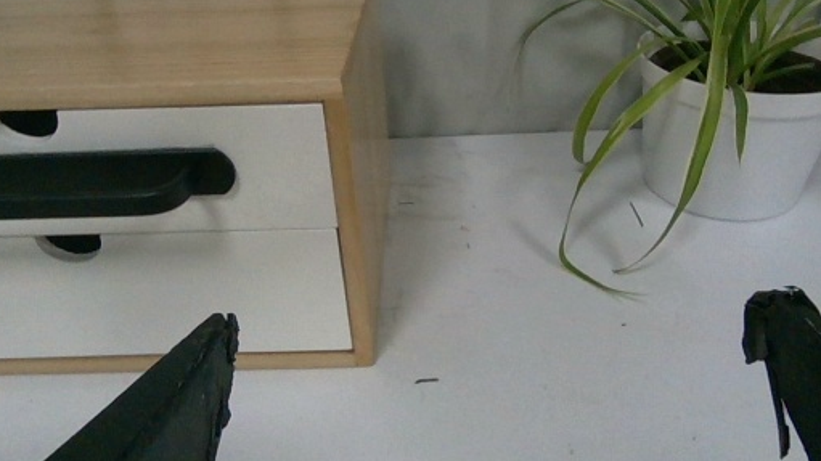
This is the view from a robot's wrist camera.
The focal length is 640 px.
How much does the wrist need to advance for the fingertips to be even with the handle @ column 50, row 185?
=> 207 millimetres
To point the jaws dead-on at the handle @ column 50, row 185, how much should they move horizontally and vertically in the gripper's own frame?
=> 199 millimetres to the left / 102 millimetres down
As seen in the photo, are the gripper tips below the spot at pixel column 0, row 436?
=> no
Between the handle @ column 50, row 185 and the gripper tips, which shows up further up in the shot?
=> the handle @ column 50, row 185
